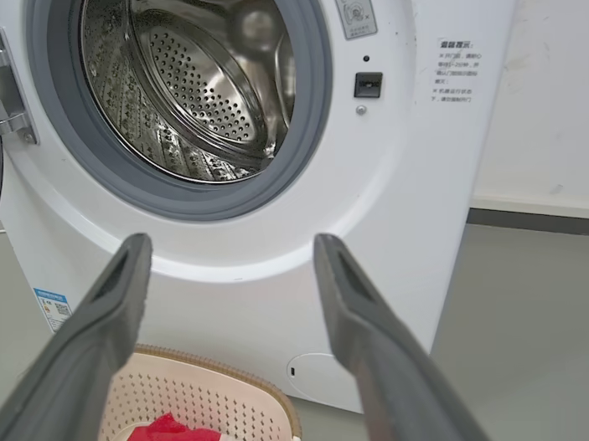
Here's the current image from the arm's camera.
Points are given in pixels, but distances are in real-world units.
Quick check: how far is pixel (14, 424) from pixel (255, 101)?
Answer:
I'd say 78.7 centimetres.
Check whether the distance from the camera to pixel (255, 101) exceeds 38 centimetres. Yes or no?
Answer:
yes
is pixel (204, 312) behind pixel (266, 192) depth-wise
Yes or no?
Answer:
yes
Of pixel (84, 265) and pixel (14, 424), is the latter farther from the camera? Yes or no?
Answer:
no
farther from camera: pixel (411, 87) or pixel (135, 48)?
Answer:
Pixel (135, 48).
